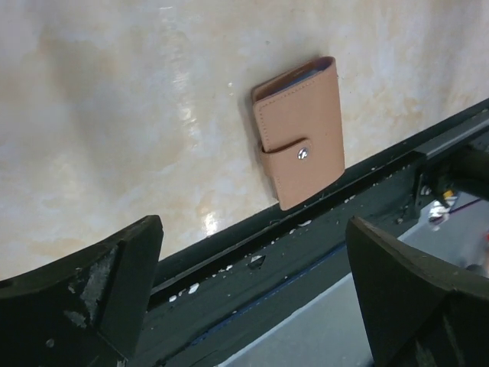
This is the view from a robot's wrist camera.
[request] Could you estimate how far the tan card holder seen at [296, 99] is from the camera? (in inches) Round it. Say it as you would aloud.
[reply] Nine inches.
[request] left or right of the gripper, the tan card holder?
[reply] Right.
